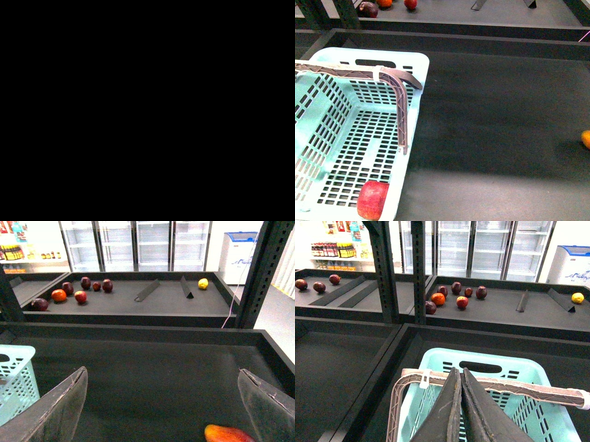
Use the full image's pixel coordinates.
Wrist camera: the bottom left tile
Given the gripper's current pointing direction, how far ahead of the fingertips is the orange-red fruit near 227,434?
around 0.178 meters
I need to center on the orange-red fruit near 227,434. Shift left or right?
right
